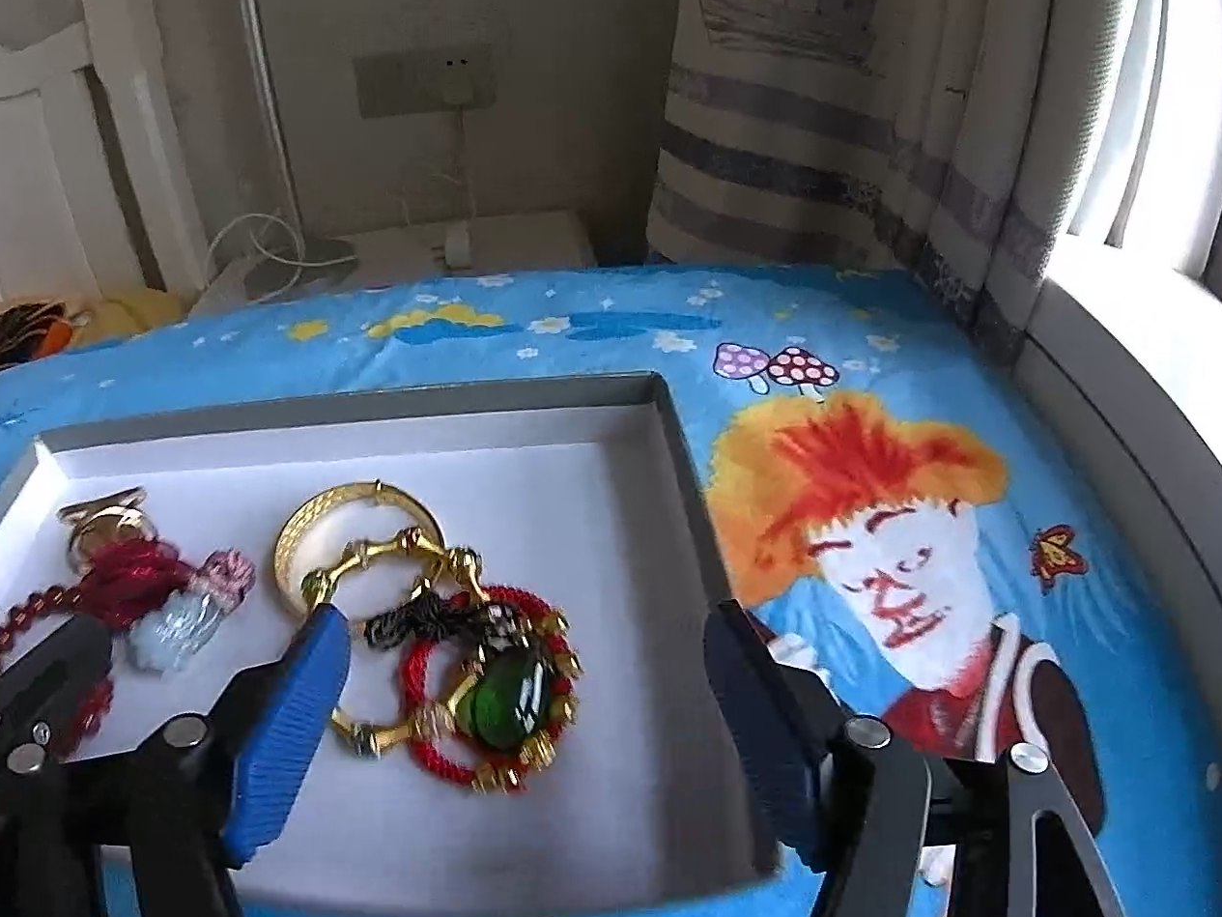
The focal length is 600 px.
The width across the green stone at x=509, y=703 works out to 2.0 cm.
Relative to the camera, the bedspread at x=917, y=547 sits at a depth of 18.7 cm.
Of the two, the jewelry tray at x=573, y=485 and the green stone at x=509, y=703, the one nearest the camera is the green stone.
